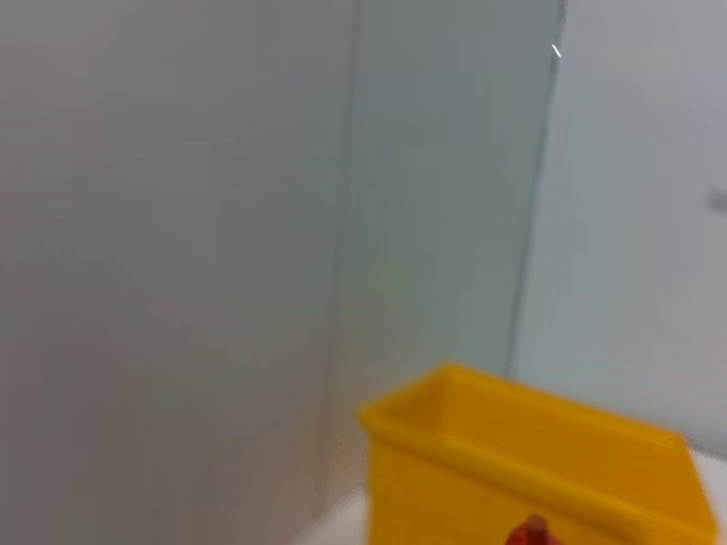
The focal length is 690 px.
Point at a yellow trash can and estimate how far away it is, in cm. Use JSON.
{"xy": [534, 453], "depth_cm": 53.7}
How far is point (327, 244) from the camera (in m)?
0.481
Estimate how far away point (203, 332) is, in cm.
39.7
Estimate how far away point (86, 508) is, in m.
0.353
